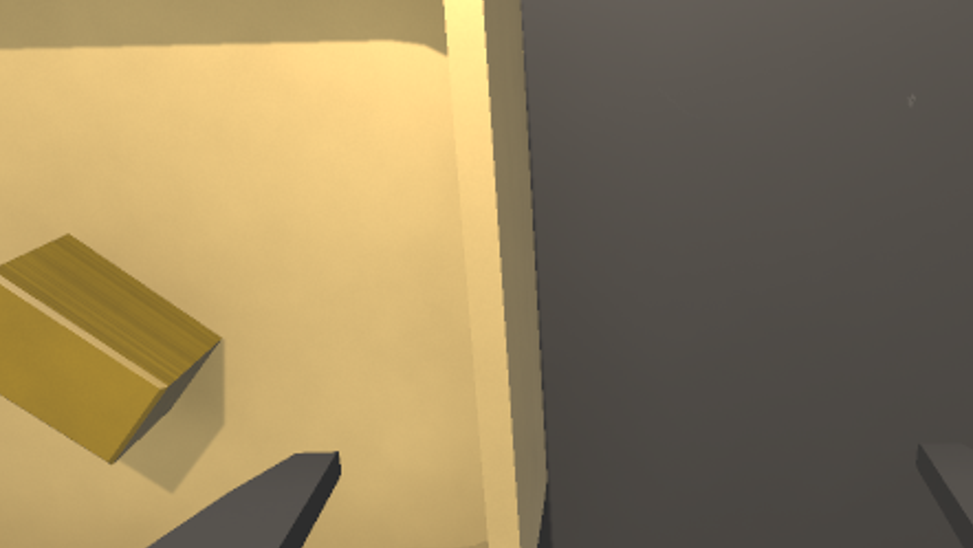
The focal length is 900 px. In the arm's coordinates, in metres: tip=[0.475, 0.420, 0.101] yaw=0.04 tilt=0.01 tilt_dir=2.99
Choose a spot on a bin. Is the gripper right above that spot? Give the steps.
Bin: pixel (263, 218)
Where the gripper would land: (627, 199)
Gap right in the picture ≈ -0.108 m
Gap up in the picture ≈ -0.003 m
Picture right, in the arm's axes = (cos(yaw), sin(yaw)) = (cos(0.04), sin(0.04)) = (0.999, 0.040)
Picture up, in the arm's axes = (-sin(yaw), cos(yaw)) = (-0.040, 0.999)
Move = gap right × picture right + gap up × picture up = -0.108 × (0.999, 0.040) + (-0.003) × (-0.040, 0.999) = (-0.108, -0.007) m
Goal = tip + move = (0.475, 0.420) + (-0.108, -0.007) = (0.367, 0.413) m
Length of the move = √((-0.108)² + (-0.007)²) = 0.108 m
Lined up (within 0.02 m)? 0.108 ≥ 0.02, so no
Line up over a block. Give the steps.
Block: pixel (80, 346)
Where the gripper would land: (627, 199)
Gap right in the picture ≈ -0.147 m
Gap up in the picture ≈ -0.027 m
Picture right, in the arm's axes = (cos(yaw), sin(yaw)) = (cos(0.04), sin(0.04)) = (0.999, 0.040)
Picture up, in the arm's axes = (-sin(yaw), cos(yaw)) = (-0.040, 0.999)
Move = gap right × picture right + gap up × picture up = -0.147 × (0.999, 0.040) + (-0.027) × (-0.040, 0.999) = (-0.146, -0.033) m
Goal = tip + move = (0.475, 0.420) + (-0.146, -0.033) = (0.329, 0.387) m
Length of the move = √((-0.146)² + (-0.033)²) = 0.150 m
Lined up before moving (within 0.02 m)? 0.150 ≥ 0.02, so no
